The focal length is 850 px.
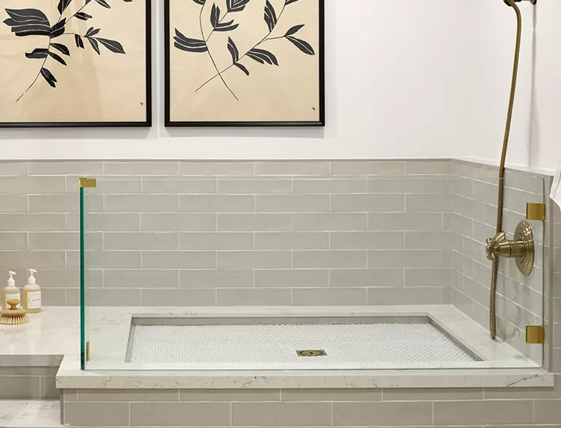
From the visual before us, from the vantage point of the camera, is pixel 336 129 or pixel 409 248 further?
pixel 336 129

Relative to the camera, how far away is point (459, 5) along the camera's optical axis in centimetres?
388

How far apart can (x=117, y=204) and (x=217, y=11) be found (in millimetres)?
1357

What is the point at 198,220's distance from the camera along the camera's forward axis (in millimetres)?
2833

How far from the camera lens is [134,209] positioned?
9.09 feet

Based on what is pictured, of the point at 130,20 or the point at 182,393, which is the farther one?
the point at 130,20

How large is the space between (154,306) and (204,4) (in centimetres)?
156

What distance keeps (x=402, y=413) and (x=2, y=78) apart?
2258 millimetres

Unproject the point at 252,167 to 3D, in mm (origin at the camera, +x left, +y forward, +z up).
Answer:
(128, 3842, 212)

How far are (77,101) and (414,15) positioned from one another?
1.58 m

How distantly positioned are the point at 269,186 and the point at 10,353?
1.08 m

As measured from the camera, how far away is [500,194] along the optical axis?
9.68 ft

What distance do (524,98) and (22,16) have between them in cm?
216

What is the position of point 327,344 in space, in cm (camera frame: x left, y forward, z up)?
(-16, 283, -43)

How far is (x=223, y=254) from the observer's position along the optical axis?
9.35 ft

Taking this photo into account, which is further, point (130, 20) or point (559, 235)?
point (130, 20)

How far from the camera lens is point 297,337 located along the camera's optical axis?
286 centimetres

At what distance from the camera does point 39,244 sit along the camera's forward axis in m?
3.83

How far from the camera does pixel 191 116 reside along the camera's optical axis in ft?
12.4

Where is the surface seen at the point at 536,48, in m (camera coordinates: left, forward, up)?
(-0.93, 3.11, 0.60)

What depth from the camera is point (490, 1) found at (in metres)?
3.56
